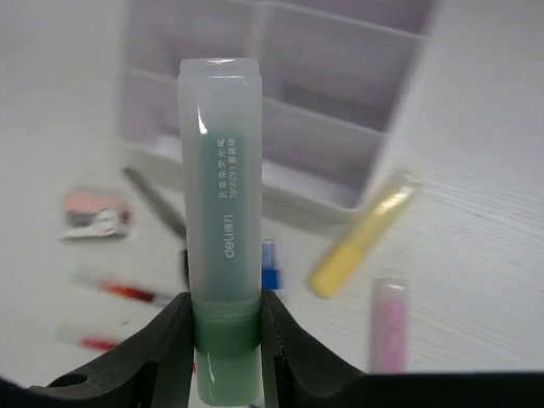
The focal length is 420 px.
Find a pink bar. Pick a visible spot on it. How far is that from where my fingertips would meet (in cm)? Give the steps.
Where the fingertips would meet: at (228, 302), depth ~ 14.9 cm
Pink bar: at (391, 310), depth ~ 33.0 cm
Ahead = object depth - fingertip depth = 33.0 - 14.9 = 18.1 cm
Right of the fingertips ~ 12.3 cm
Down from the fingertips ~ 3.1 cm
Straight-line distance = sqrt(ahead**2 + right**2 + down**2) = sqrt(18.1**2 + 12.3**2 + 3.1**2) = 22.1 cm
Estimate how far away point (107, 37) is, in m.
0.39
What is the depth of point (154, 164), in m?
0.38
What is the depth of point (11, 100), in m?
0.41
